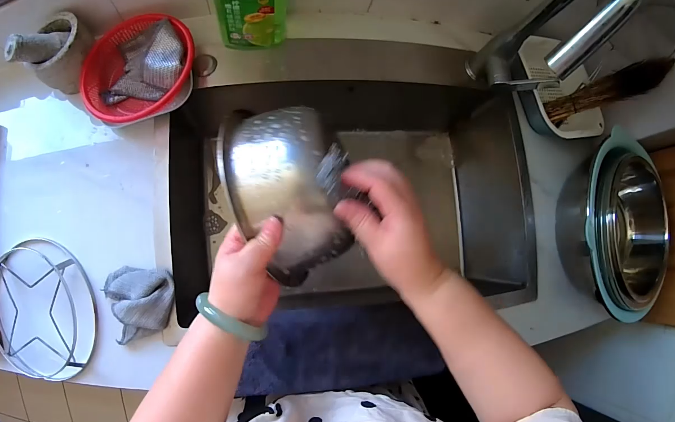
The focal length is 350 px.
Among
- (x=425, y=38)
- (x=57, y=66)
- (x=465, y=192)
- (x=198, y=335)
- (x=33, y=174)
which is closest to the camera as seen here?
(x=198, y=335)

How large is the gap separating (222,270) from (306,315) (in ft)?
0.560

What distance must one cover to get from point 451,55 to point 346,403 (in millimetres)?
581

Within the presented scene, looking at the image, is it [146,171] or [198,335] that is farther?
[146,171]

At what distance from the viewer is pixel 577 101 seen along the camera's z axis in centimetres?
46.3

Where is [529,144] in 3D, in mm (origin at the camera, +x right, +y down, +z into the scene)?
(338, -119, 534)

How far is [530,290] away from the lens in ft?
1.676

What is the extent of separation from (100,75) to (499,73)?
1.953 feet

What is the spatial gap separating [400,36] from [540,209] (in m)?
0.373

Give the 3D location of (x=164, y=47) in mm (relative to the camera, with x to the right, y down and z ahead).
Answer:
(-224, -223, 383)

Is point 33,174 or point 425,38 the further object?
point 425,38

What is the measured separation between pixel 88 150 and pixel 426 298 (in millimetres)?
489

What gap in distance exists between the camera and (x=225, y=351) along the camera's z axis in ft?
0.926

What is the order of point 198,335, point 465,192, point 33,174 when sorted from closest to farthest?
point 198,335
point 33,174
point 465,192

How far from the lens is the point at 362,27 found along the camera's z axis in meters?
0.516

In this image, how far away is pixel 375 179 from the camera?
28.7 centimetres

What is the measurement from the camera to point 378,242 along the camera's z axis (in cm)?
28.7

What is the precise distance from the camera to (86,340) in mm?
368

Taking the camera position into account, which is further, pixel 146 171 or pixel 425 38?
pixel 425 38

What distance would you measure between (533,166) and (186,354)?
583 millimetres

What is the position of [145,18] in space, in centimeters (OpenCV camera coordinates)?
(-26.6, -28.4, 38.6)

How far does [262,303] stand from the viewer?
1.003 ft

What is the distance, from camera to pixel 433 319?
290 mm
